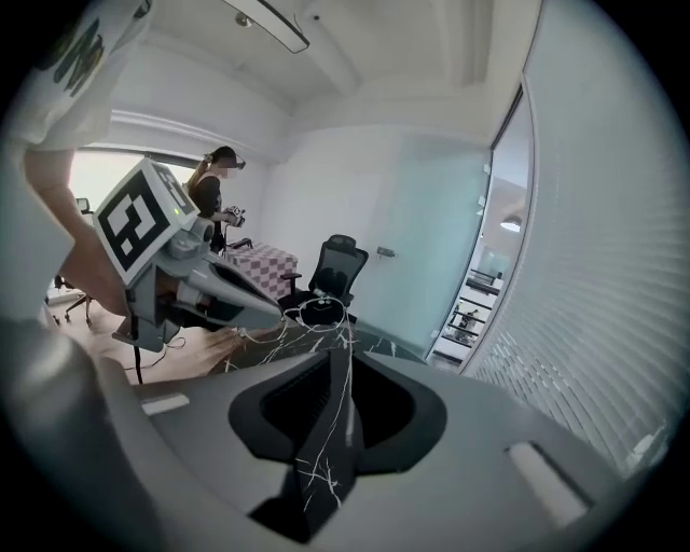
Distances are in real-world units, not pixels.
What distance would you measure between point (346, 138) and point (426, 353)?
2.83 metres

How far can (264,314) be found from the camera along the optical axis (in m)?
0.15

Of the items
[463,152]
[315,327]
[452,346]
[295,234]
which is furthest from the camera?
[295,234]

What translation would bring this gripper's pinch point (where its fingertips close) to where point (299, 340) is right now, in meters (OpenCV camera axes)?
(-0.168, 0.211, 0.496)

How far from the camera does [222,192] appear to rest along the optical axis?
2051mm

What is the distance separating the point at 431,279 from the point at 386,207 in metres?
0.89

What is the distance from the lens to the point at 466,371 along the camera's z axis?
63.0cm

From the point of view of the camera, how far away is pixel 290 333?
62.4 centimetres

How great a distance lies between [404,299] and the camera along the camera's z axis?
1.70 m

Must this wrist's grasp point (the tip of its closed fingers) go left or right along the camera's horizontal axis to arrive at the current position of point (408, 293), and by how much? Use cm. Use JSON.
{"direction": "right", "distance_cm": 70.0}

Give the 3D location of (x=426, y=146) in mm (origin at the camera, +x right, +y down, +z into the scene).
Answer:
(860, -1324, 1332)

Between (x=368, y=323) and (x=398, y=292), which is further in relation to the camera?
(x=368, y=323)

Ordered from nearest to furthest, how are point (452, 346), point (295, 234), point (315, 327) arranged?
1. point (315, 327)
2. point (452, 346)
3. point (295, 234)

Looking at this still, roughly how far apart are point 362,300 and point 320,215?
1222mm

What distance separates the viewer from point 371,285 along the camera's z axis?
1.85 metres

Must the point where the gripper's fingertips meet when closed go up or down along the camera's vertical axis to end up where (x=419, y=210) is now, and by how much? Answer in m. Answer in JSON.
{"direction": "up", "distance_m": 0.680}

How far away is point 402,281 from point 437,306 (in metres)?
0.45

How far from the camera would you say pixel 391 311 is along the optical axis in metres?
1.79

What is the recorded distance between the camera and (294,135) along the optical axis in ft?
7.02

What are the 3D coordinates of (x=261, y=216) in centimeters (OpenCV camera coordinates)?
(-148.9, -103.3, 268.1)

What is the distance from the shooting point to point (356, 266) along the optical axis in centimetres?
157.9

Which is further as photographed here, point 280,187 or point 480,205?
point 280,187

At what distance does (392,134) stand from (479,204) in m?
1.20

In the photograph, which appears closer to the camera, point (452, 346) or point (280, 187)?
point (452, 346)

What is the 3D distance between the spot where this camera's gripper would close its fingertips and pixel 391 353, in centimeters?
63.0

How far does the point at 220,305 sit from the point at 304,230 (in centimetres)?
224.6

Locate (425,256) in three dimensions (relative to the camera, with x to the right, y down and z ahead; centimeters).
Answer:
(82.3, -17.3, 153.8)
